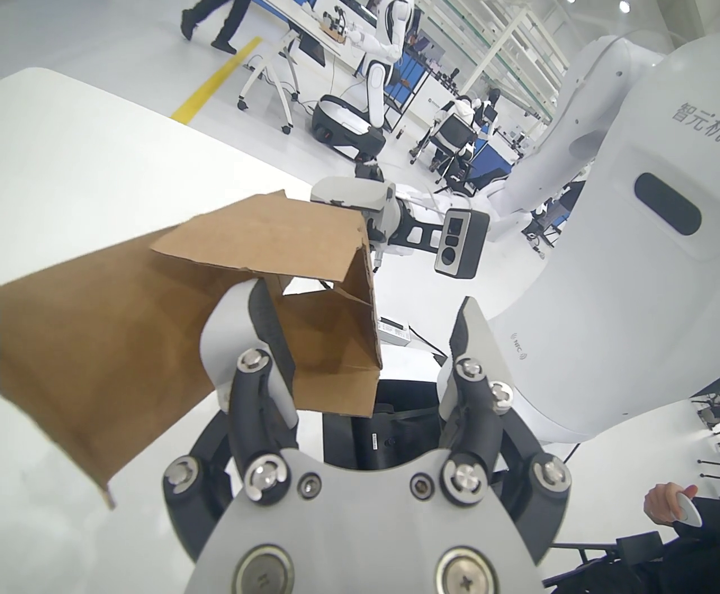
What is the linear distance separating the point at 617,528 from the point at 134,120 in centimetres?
301.5

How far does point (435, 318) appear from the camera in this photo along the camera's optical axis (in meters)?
1.96

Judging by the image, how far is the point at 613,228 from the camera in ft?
0.81

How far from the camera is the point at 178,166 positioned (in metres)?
0.48

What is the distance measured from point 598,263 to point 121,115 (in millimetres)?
794

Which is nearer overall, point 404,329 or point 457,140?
point 404,329

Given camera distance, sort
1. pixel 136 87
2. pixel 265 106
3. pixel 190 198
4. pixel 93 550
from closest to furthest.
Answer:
1. pixel 93 550
2. pixel 190 198
3. pixel 136 87
4. pixel 265 106

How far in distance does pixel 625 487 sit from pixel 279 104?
455.6 centimetres

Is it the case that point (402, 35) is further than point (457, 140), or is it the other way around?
point (457, 140)

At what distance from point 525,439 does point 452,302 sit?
2252 mm

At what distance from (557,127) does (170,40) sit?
3568 mm

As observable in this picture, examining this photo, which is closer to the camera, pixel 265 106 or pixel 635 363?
pixel 635 363

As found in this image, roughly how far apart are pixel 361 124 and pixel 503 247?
2.64m

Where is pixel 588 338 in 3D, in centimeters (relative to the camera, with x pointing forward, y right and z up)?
(28.1, 23.8, -4.5)

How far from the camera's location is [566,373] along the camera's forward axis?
30.9cm

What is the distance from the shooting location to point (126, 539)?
0.20 m

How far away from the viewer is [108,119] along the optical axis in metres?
0.45

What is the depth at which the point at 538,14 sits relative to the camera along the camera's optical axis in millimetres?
4144

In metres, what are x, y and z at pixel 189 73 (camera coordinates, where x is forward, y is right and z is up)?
(2.114, -1.503, 1.881)

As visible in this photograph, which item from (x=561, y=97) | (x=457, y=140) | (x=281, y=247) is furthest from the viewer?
(x=457, y=140)

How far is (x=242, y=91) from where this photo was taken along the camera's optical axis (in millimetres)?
2131

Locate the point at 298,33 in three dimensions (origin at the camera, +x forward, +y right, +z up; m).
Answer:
(1.909, -0.521, 1.993)

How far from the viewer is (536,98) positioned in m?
4.95
